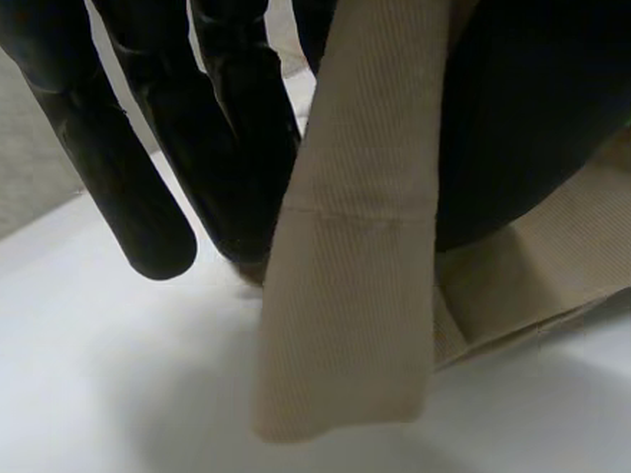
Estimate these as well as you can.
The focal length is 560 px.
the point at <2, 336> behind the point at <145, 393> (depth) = 8 cm
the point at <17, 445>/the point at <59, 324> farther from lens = the point at <59, 324>
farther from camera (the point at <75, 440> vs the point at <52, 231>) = the point at <52, 231>
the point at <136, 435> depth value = 27 cm
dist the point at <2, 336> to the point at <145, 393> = 14 cm
